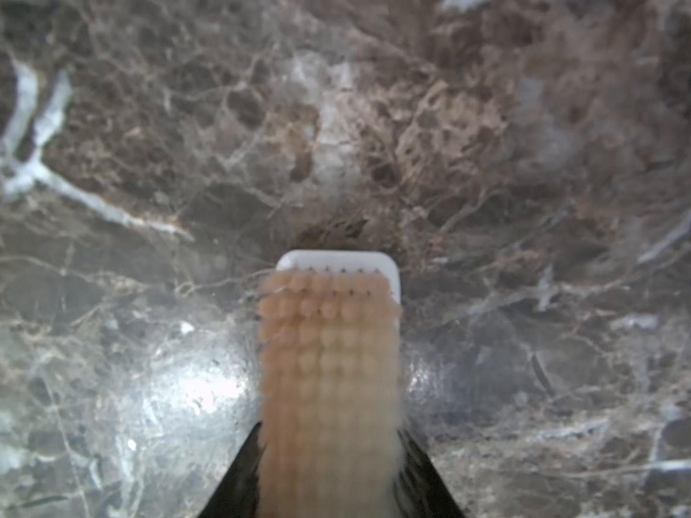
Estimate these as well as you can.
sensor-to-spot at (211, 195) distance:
81 mm
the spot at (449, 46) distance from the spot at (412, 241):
49 mm
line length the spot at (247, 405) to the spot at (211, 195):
63 mm
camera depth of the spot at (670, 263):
96 mm
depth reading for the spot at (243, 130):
79 mm
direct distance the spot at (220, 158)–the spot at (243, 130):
10 mm
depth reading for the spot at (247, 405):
92 mm
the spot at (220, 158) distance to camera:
79 mm
